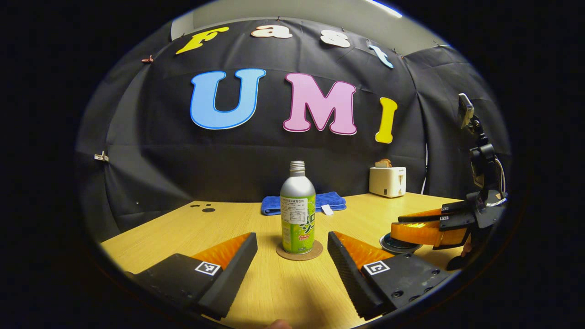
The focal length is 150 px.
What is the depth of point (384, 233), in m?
0.28
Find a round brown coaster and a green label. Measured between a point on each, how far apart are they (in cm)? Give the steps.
Round brown coaster: pixel (299, 257), depth ≈ 23.7 cm
Green label: pixel (297, 210), depth ≈ 23.8 cm
Offset across the image ≈ 11.7 cm
Depth offset = 23.8 - 23.7 = 0.1 cm
Total distance = √(offset across the image² + depth offset²) = √(11.7² + 0.1²) = 11.7 cm
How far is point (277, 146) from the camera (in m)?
0.60
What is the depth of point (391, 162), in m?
0.68
